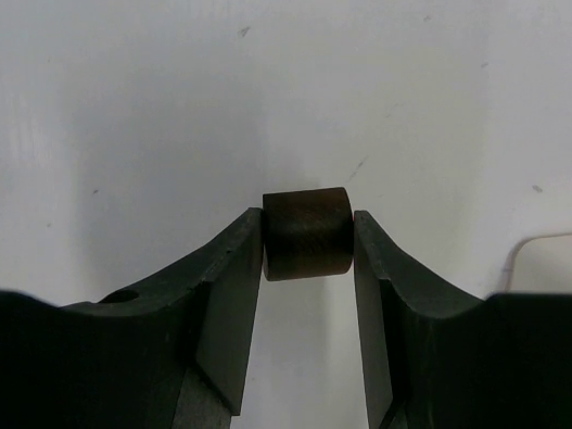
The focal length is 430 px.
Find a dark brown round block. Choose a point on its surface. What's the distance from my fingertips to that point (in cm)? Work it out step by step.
Where the fingertips would meet: at (307, 220), depth ≈ 14.9 cm
Dark brown round block: at (308, 223), depth ≈ 14.2 cm
Ahead = object depth - fingertip depth = 14.2 - 14.9 = -0.7 cm
Right of the fingertips ≈ 0.1 cm
Down from the fingertips ≈ 0.0 cm
Straight-line distance = √(ahead² + right² + down²) = √((-0.7)² + 0.1² + 0.0²) = 0.7 cm
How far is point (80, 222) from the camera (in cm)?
15.7
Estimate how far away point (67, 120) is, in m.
0.14
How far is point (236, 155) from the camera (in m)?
0.16
